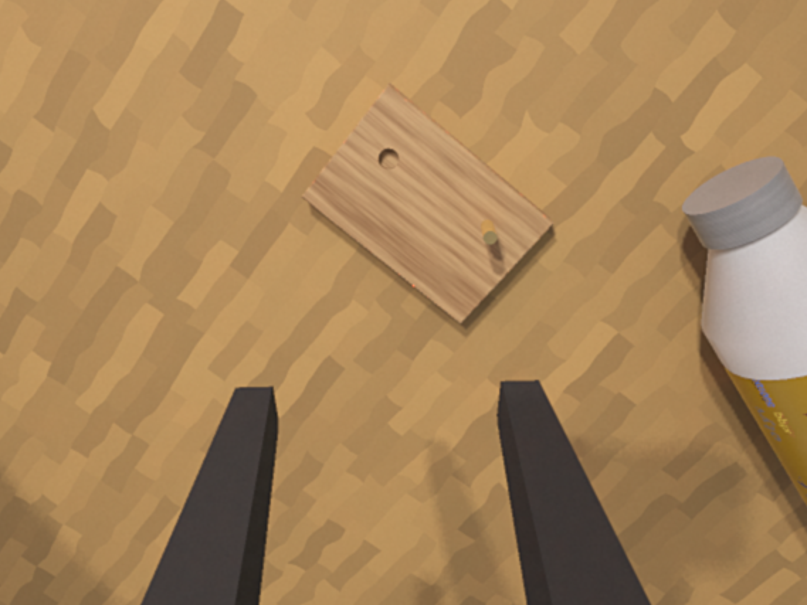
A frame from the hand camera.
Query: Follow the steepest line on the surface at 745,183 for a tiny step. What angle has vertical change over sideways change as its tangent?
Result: 90 deg
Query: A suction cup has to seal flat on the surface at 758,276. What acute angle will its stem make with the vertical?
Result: 41 deg
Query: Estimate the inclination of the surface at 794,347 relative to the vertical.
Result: 66 deg
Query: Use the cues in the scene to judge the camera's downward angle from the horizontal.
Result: 71 deg
